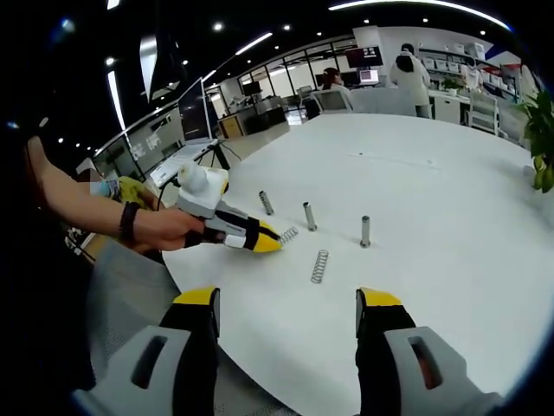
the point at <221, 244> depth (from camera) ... 37.6 cm
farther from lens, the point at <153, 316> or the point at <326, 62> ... the point at <326, 62>
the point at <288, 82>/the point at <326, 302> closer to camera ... the point at <326, 302>
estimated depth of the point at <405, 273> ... 21.1 cm
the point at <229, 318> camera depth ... 23.7 cm
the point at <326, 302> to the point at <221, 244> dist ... 25.3 cm
